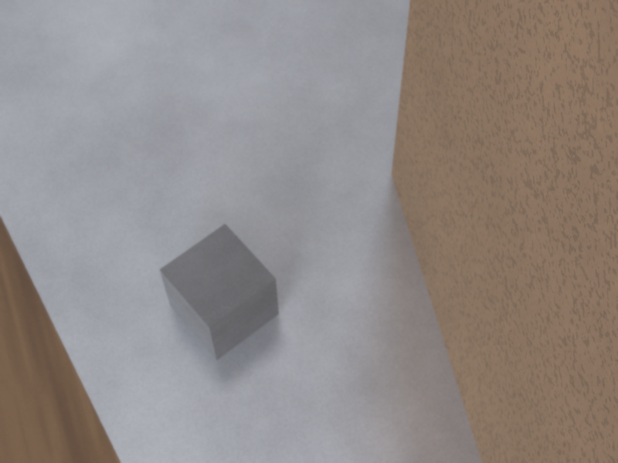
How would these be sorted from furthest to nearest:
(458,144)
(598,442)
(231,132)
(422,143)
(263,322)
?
(231,132)
(263,322)
(422,143)
(458,144)
(598,442)

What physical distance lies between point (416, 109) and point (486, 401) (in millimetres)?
84

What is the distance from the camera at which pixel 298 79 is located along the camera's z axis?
368 millimetres

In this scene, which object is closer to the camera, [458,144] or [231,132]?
[458,144]

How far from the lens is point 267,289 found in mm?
302

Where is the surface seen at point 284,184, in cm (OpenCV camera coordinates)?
(-0.8, -1.6, 34.6)

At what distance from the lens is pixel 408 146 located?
312 mm

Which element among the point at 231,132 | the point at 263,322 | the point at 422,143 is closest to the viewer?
the point at 422,143

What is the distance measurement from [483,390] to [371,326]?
52 millimetres

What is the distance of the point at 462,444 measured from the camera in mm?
300

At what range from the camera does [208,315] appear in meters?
0.295

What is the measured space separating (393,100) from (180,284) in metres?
0.111

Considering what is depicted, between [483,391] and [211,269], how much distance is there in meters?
0.086

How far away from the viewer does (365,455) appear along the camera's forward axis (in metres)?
0.299

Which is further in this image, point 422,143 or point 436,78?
point 422,143

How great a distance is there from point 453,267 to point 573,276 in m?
0.094

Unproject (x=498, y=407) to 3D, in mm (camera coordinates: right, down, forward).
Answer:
(49, 46, 265)

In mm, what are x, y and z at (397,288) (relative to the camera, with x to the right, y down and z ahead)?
(28, 18, 326)

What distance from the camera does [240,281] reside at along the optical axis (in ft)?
0.985

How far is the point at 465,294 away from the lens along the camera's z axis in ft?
0.909

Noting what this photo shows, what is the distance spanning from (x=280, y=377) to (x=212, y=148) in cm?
8.8

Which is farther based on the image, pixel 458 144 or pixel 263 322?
pixel 263 322

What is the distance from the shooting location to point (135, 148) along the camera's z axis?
35.4 centimetres
